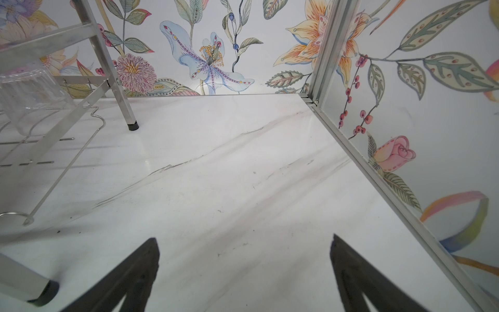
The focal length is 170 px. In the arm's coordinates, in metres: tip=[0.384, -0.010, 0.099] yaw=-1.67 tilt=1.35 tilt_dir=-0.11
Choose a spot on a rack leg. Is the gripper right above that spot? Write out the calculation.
Rack leg: at (118, 89)
Spot straight below the gripper: (236, 295)
Offset right in the image ≈ -0.187 m
Offset up in the image ≈ 0.221 m
Image right, in the arm's axes = (cos(yaw), sin(yaw)) = (cos(-1.67), sin(-1.67)) = (-0.099, -0.995)
Image up, in the arm's axes = (-sin(yaw), cos(yaw)) = (0.995, -0.099)
Move = offset right × image right + offset up × image up = -0.187 × (-0.099, -0.995) + 0.221 × (0.995, -0.099) = (0.238, 0.164) m
Target = tip + move = (0.384, -0.010) + (0.238, 0.164) = (0.622, 0.154) m
Distance to move = √(0.238² + 0.164²) = 0.289 m
Lined up (within 0.02 m)? 0.289 ≥ 0.02, so no
